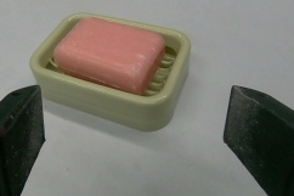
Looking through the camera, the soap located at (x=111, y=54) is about 19.7 cm away.
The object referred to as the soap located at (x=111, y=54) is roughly 7.8 cm long.
